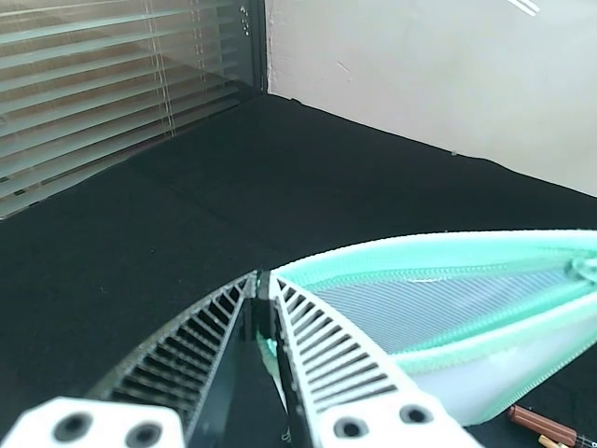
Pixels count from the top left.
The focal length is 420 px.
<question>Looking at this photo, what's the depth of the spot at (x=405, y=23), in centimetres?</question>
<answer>62.8 cm</answer>
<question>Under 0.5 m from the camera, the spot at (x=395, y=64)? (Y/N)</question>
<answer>N</answer>
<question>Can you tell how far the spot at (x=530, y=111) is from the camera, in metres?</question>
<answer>0.585 m</answer>
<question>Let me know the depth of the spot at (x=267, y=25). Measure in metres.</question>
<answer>0.771 m</answer>
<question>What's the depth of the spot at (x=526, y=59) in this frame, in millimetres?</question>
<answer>558 mm</answer>
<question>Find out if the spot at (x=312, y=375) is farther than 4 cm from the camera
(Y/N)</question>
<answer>Y</answer>
